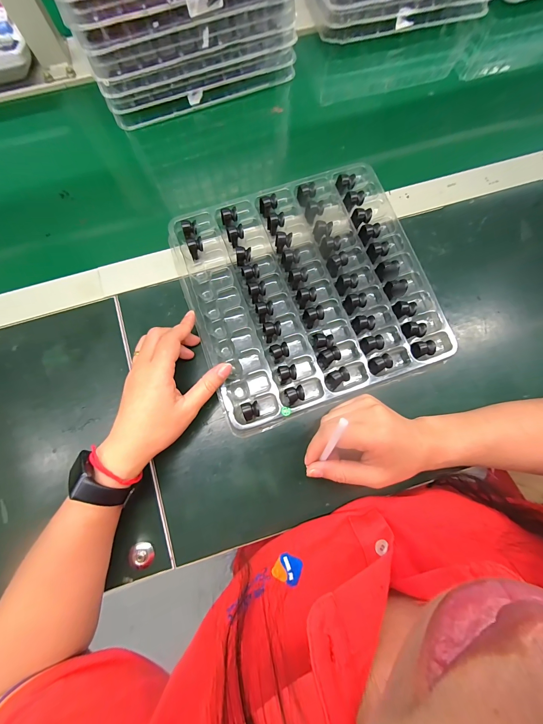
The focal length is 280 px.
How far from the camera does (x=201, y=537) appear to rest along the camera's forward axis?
28.3cm

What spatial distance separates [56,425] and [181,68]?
457mm

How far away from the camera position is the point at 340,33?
40.6cm

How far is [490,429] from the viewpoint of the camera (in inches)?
10.41

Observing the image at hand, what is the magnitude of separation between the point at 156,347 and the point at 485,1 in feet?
2.299

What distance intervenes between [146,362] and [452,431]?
0.968ft

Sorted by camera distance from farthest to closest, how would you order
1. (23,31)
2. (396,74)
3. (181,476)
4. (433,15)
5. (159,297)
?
(396,74)
(433,15)
(23,31)
(159,297)
(181,476)

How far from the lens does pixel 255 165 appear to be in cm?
51.1

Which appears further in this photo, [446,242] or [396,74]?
[396,74]

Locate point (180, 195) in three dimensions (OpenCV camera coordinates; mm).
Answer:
(-173, -317, 531)

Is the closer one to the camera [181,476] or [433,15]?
[181,476]

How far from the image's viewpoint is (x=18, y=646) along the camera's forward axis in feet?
0.713

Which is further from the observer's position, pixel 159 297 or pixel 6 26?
pixel 6 26

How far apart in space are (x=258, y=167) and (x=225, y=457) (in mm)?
508

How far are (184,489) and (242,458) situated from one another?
0.225ft

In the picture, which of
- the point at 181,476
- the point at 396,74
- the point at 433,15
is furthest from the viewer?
the point at 396,74

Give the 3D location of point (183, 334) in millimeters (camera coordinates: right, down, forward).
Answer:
(-88, -27, 280)

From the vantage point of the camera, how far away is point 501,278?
342mm

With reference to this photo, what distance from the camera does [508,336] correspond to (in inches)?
12.84

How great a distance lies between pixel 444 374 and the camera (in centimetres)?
31.7

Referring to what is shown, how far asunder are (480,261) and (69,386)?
513 millimetres

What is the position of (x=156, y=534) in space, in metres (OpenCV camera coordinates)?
(-0.117, 0.175, 0.285)

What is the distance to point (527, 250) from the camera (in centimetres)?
35.6
